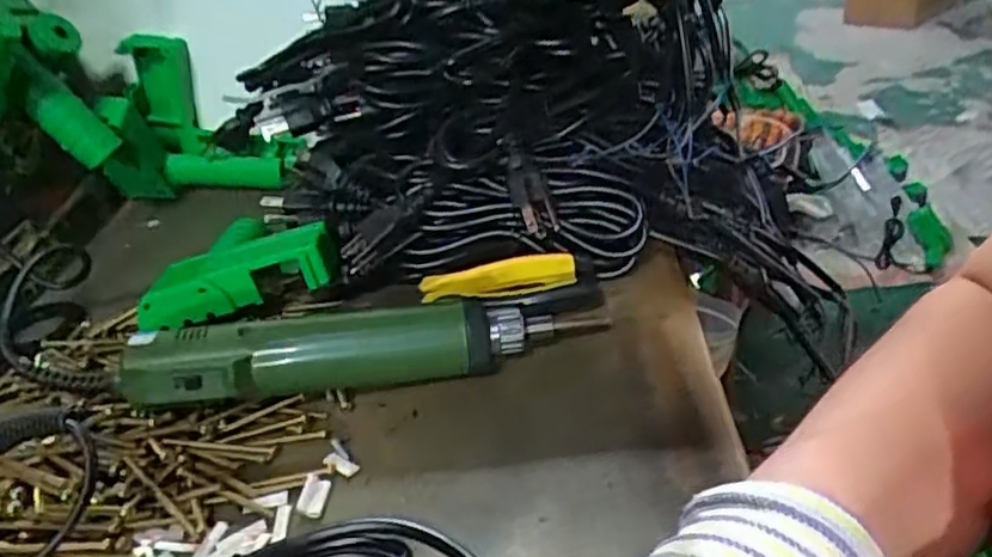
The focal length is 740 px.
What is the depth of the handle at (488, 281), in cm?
45.1
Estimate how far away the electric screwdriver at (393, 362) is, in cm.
38.5
